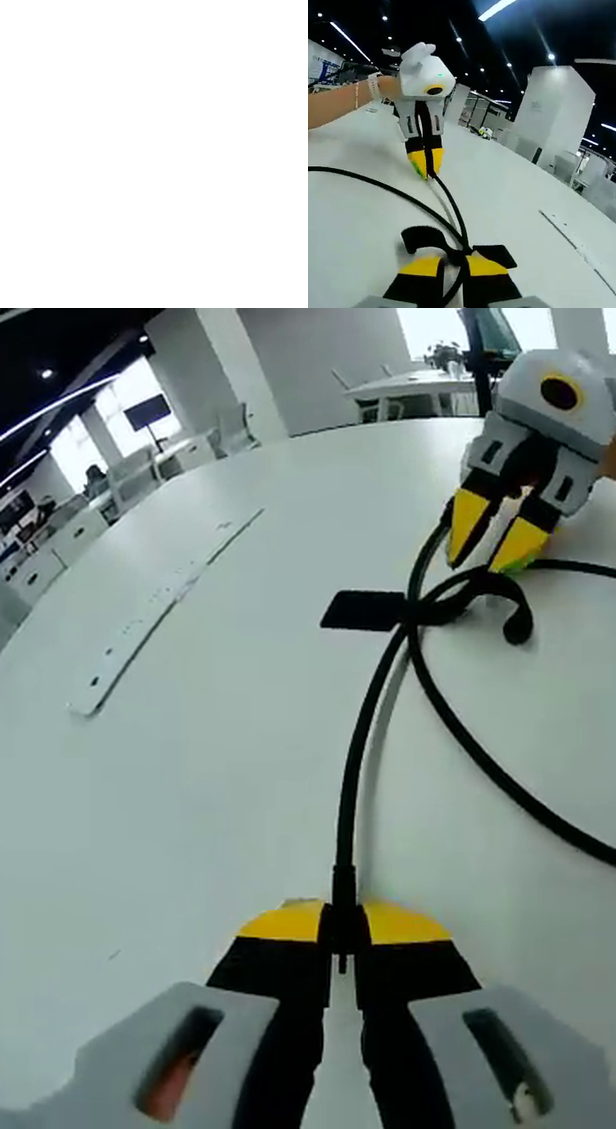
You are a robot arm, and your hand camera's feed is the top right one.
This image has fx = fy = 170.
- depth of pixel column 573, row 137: 281.7 centimeters
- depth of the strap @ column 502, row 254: 16.0 centimeters
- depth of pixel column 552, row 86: 268.1 centimeters
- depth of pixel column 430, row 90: 22.0 centimeters
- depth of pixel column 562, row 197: 52.4 centimeters
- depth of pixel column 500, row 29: 266.5 centimeters
